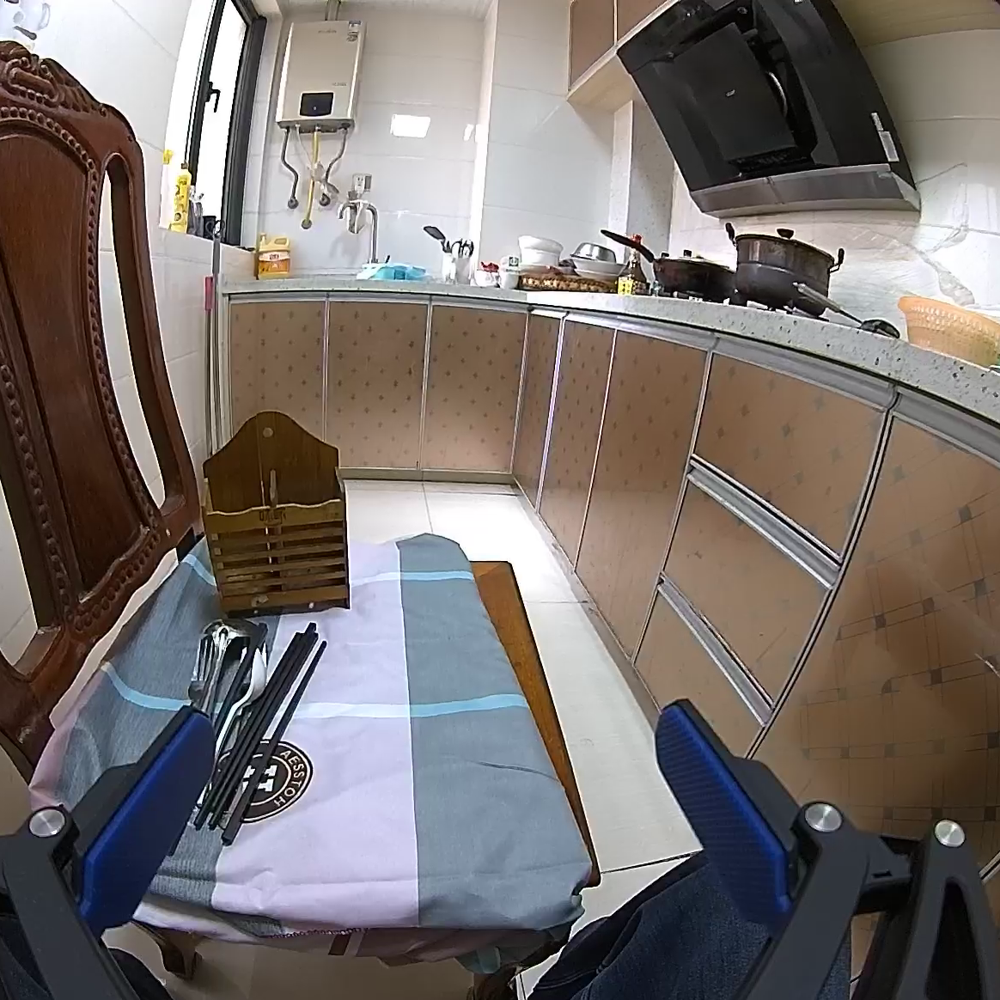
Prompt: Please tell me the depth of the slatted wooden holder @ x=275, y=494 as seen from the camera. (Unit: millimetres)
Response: About 488 millimetres.

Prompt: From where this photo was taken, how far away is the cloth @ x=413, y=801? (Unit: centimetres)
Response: Depth: 34.0 centimetres.

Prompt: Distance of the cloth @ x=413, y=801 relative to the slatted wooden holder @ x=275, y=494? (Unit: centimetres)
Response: Best guess: 30.6 centimetres.

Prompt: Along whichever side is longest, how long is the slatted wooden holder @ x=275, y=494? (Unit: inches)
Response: 8.1 inches, roughly.

